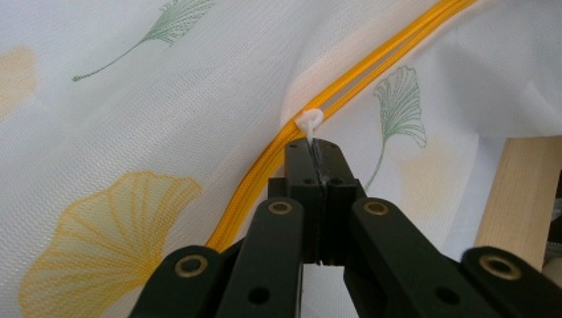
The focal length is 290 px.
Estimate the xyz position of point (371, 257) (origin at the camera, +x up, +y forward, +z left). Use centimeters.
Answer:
(-2.1, 6.0, -1.9)

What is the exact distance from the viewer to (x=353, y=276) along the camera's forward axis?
0.075m

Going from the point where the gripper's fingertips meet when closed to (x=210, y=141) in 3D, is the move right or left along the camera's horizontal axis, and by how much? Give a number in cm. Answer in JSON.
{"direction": "left", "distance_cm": 3.4}

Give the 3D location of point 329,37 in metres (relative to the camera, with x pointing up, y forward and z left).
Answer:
(0.051, 0.121, -0.020)

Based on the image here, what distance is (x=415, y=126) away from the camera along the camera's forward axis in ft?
0.531

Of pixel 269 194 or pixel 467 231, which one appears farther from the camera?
pixel 467 231

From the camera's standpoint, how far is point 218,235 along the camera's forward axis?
0.099m

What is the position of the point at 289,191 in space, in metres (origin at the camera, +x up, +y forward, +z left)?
(-0.009, 0.082, -0.002)

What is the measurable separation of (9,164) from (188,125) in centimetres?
6.3

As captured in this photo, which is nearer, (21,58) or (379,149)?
(21,58)

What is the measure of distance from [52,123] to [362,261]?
0.115 metres

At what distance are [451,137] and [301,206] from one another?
14.4 cm

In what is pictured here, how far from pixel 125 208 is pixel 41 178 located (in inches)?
1.20

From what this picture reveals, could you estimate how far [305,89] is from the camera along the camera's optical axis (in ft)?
0.388

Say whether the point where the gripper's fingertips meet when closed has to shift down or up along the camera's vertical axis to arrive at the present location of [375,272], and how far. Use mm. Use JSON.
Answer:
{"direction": "down", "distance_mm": 21}

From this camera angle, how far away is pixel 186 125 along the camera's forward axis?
0.095 m

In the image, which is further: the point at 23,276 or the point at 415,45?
the point at 415,45

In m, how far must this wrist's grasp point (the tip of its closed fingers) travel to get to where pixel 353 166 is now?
0.032

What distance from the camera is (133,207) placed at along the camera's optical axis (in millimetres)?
100

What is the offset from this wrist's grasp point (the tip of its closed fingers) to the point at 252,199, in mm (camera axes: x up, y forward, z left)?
(-13, -8, 20)

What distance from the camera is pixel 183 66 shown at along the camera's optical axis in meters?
0.114

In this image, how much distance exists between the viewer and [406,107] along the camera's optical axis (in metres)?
0.158

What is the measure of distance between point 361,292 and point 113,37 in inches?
5.11

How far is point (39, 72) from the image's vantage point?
0.106 meters

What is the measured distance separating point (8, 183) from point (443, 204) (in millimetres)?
194
